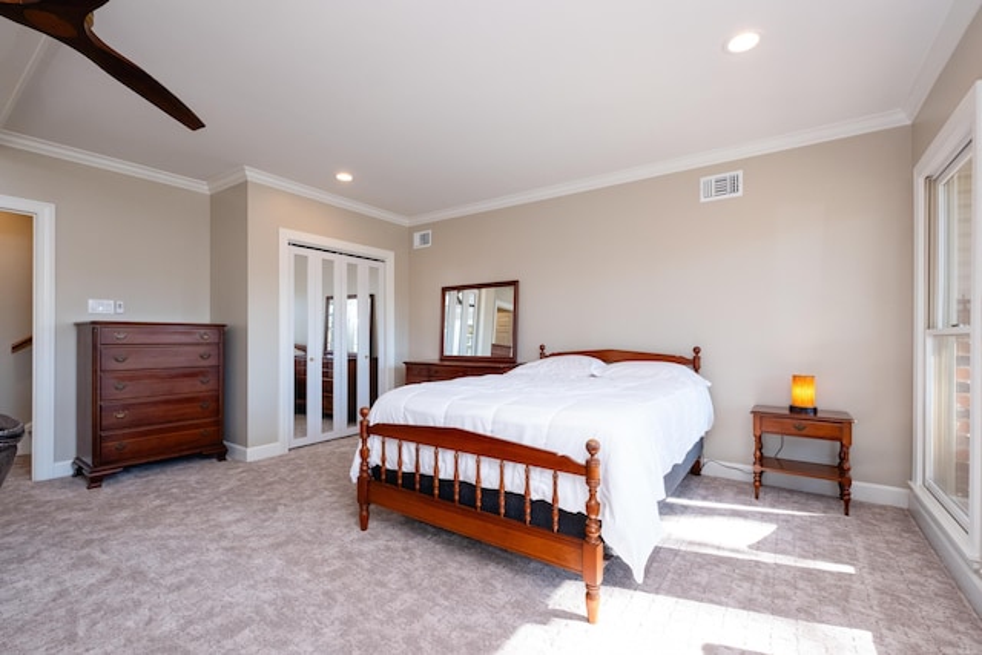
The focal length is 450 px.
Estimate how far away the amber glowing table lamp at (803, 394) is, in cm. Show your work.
Endpoints: (802, 374), (802, 413)
Real span ≈ 26.5 cm
Span in the image = 413 − 374 = 39 px
Depth = focal length × real span ÷ span in the image = 450 × 26.5 ÷ 39 = 305.8 cm
